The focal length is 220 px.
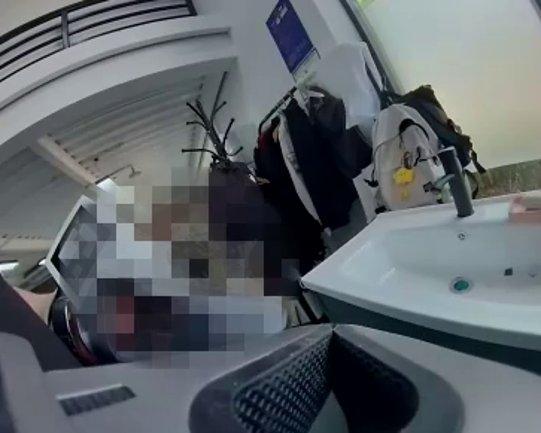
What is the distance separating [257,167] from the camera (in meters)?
1.434

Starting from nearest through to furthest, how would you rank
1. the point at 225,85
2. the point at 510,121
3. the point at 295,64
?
the point at 510,121 < the point at 295,64 < the point at 225,85

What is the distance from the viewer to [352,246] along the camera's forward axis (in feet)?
2.171

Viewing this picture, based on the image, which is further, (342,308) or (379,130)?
(379,130)

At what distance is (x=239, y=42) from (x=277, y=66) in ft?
2.156

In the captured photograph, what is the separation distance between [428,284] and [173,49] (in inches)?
95.81

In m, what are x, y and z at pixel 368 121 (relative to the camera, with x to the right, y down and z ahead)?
(0.449, -0.466, 0.955)

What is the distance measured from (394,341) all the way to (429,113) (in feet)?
3.135

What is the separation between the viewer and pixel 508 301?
260mm

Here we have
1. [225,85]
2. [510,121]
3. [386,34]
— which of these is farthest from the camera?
[225,85]

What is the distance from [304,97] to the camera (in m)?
1.183

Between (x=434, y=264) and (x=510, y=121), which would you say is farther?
(x=510, y=121)

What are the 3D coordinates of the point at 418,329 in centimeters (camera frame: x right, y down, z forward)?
(23.5, 19.5, 29.5)

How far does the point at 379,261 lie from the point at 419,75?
1.135 m

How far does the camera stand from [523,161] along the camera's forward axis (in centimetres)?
64.5

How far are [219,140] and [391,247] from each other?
45.53 inches

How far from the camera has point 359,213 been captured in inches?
46.28

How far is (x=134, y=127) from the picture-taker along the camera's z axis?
2.728m

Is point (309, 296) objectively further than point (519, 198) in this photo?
Yes

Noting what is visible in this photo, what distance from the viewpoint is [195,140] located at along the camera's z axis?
3959 millimetres

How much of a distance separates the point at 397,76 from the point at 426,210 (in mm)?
1025

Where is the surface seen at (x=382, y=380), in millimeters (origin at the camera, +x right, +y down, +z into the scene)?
(37, 60, 63)

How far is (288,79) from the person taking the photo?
1459 mm
